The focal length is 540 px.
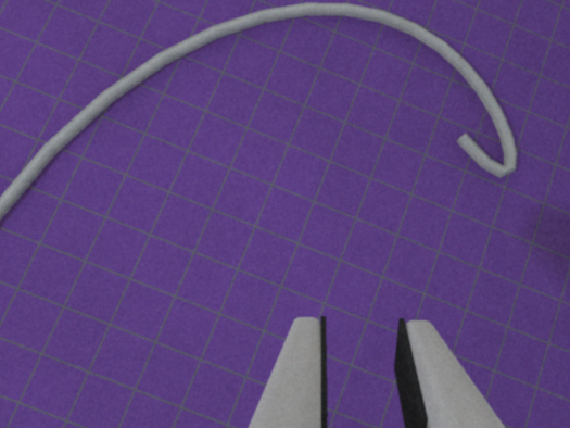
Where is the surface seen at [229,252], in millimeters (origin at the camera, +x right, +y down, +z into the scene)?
(-25, 17, 245)

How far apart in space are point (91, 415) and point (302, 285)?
0.341ft

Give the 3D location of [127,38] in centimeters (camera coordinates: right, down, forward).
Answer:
(-7.4, -8.3, 25.8)

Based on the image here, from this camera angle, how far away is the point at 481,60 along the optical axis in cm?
27.0

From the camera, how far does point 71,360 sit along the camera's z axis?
0.763ft

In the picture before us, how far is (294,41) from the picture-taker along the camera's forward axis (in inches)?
10.40

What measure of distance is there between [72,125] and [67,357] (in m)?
0.10

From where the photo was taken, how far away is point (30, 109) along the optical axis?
0.25 m

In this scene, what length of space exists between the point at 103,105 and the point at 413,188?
148 millimetres

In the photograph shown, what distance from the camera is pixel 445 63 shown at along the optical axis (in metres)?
0.27

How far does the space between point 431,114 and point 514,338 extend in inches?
4.43

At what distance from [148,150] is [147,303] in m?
0.07

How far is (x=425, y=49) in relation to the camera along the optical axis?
269mm

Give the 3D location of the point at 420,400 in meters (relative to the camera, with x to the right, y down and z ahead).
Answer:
(0.022, 0.030, 0.088)

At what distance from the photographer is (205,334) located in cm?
23.8

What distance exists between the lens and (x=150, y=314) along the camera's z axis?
23.8 cm

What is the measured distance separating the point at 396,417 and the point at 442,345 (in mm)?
157

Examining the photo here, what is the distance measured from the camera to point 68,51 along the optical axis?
255 millimetres
